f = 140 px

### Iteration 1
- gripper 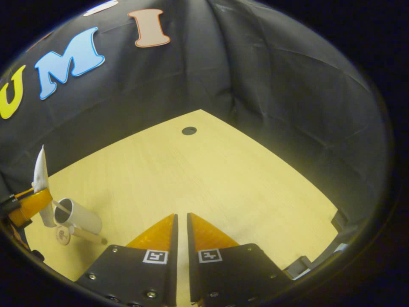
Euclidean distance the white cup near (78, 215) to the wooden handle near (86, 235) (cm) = 5.5

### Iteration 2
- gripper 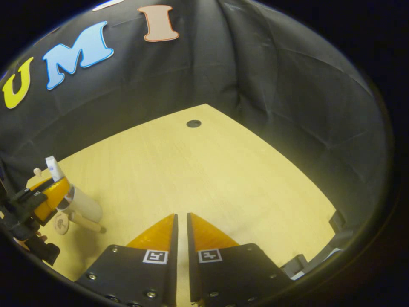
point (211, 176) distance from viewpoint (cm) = 34.4
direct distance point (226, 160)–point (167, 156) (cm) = 17.9
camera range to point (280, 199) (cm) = 28.0
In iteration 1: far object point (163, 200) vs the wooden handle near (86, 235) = point (163, 200)
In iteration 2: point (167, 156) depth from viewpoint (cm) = 41.0
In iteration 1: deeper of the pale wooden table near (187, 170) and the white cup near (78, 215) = pale wooden table
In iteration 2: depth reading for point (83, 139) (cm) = 44.5
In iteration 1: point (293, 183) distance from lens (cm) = 31.1
